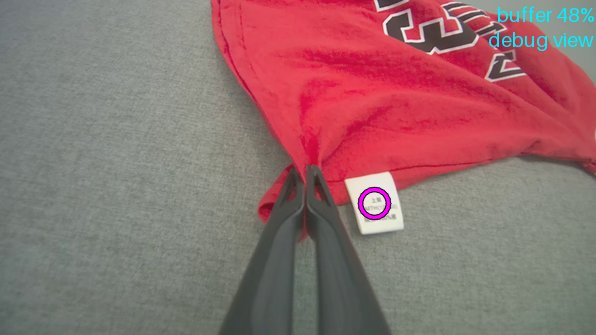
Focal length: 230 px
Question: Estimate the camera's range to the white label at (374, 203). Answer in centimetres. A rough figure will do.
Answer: 11

